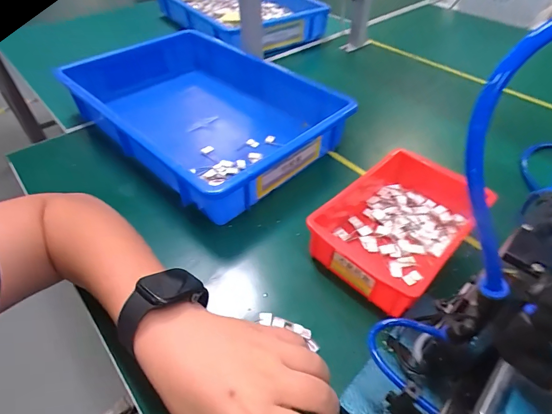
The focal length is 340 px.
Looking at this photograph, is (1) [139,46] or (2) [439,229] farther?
(1) [139,46]

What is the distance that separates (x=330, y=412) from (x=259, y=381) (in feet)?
0.212

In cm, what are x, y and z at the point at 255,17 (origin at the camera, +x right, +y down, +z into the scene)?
(-4.2, -38.1, 68.2)

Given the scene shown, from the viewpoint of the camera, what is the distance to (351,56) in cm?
84.6

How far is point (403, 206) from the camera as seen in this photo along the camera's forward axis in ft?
1.452

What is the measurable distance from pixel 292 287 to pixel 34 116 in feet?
3.711

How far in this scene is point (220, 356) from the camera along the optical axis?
243mm

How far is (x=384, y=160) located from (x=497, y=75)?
11.01 inches

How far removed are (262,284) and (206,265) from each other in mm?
73

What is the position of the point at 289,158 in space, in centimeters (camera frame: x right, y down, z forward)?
(1.8, -6.4, 44.3)

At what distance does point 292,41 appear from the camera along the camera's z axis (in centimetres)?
78.5

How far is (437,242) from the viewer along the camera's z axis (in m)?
0.405

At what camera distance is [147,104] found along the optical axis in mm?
550

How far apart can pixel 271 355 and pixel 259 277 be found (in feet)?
0.433

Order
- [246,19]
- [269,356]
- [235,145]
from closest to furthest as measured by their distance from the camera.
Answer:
1. [269,356]
2. [235,145]
3. [246,19]

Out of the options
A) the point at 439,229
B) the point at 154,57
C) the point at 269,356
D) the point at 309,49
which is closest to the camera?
the point at 269,356

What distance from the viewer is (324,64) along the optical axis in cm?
83.5

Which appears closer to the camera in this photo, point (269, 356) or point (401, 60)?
point (269, 356)

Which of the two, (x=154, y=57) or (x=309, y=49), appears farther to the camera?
(x=309, y=49)

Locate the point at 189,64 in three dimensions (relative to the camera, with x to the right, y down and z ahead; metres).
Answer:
(-0.174, -0.287, 0.682)

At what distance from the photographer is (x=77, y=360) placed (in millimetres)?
941

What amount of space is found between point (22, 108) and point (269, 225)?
1069mm

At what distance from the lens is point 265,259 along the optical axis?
395mm
